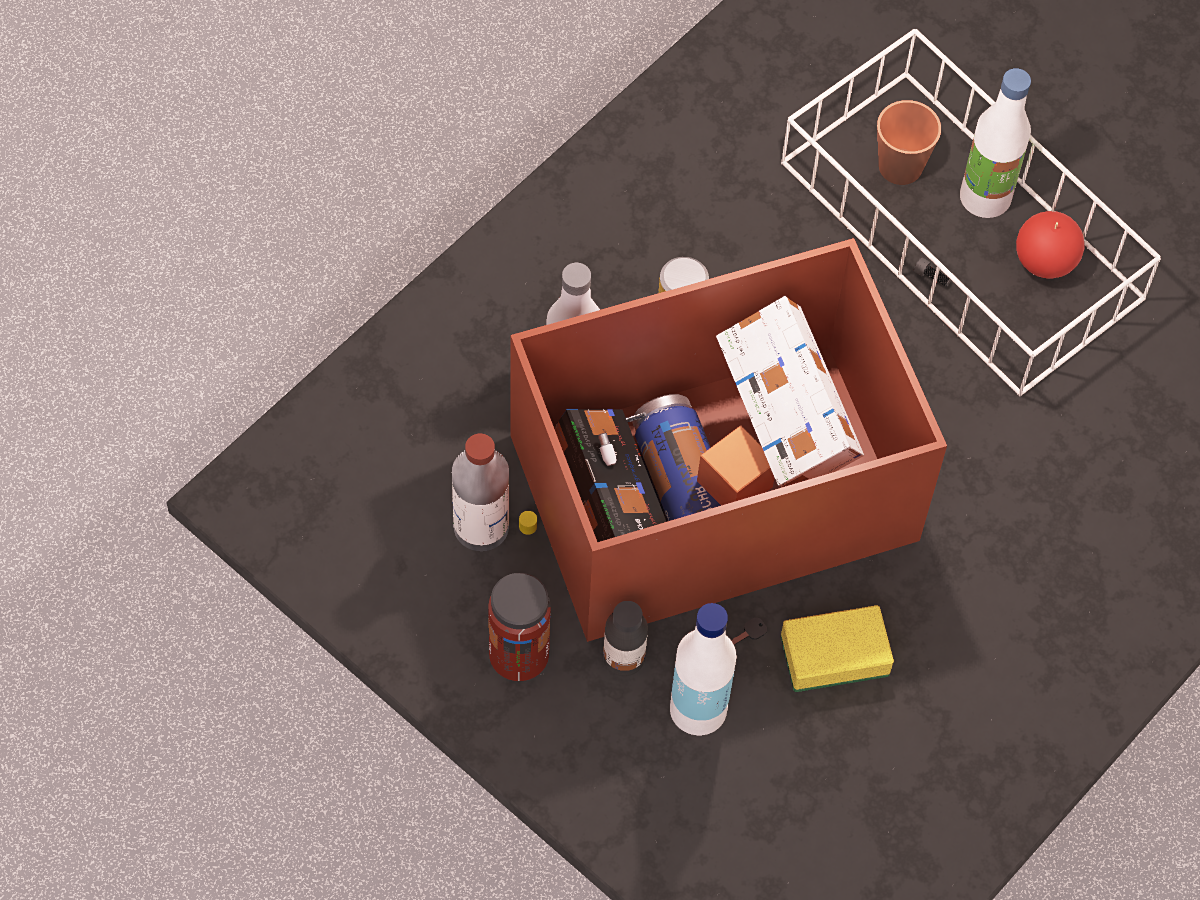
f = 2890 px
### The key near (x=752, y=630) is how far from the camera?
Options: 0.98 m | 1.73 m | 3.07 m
3.07 m

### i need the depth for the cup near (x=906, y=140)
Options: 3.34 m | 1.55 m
3.34 m

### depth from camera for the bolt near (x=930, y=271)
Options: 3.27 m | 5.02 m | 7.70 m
3.27 m

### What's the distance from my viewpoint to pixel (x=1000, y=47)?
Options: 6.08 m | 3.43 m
3.43 m

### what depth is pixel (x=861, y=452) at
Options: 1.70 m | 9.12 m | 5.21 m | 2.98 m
2.98 m

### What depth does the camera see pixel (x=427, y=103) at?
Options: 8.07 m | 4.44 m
4.44 m

